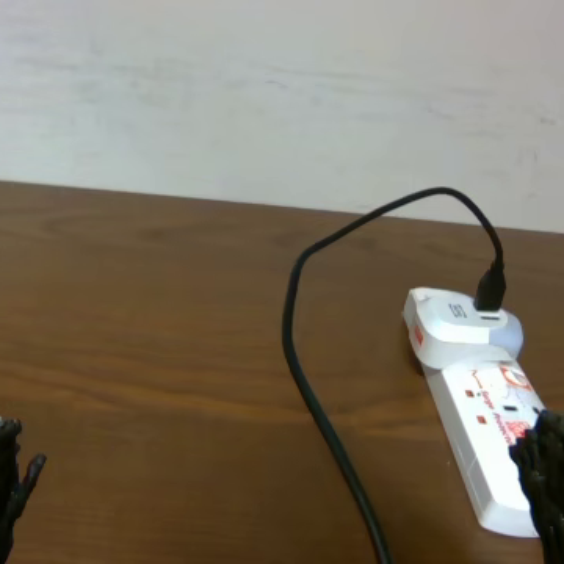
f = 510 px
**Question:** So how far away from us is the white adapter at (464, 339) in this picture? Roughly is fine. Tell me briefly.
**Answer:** Close to 0.33 m.

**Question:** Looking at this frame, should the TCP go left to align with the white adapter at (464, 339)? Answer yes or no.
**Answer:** no

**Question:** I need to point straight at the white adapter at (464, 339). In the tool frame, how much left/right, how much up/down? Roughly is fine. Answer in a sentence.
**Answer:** The gripper should go 0.13 m to the right and 0.10 m down.

